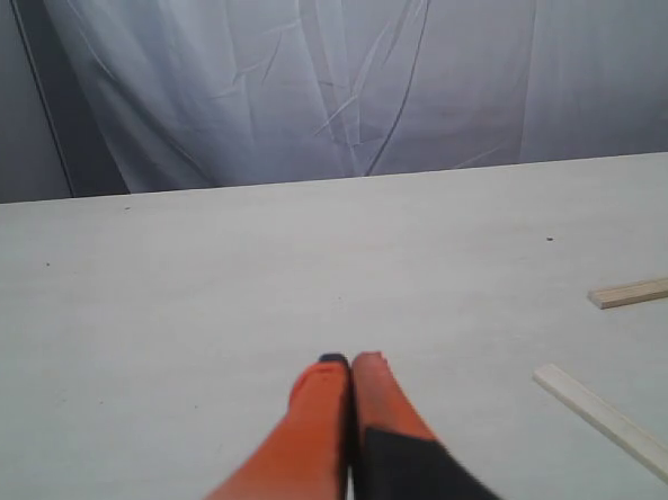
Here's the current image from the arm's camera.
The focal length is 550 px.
With 260 mm more along my pointing direction, would I still be short of the wooden stick seen at [661, 462]? True or false?

false

With respect to the gripper, is the wooden stick seen at [661, 462] located on the left or on the right?

right

How far vertically does the wooden stick seen at [661, 462] sit from the gripper's forward line, in the gripper's own frame, in mm?

down 157

